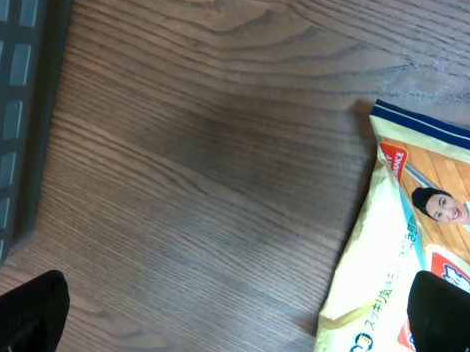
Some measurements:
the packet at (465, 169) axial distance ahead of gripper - 10.3cm
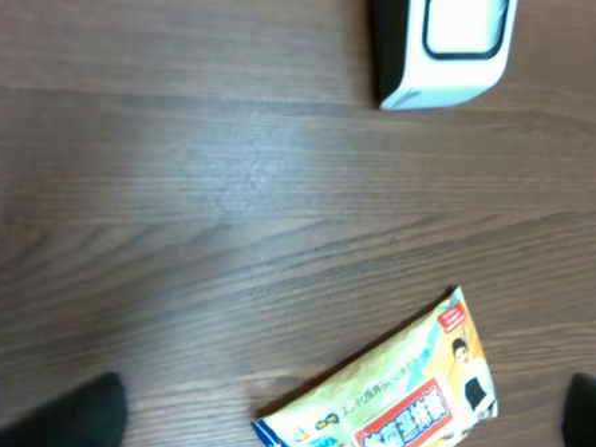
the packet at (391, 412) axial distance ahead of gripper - 18.7cm
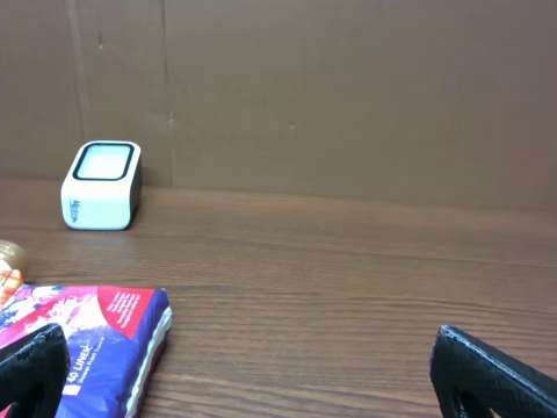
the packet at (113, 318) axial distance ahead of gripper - 14.4cm
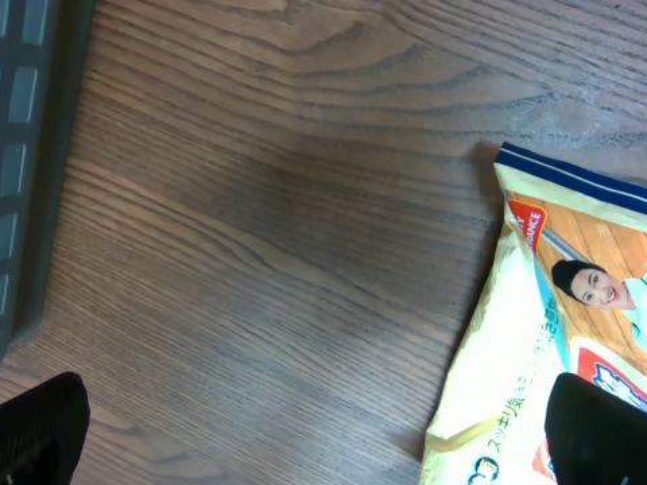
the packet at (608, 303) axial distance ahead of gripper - 9.1cm
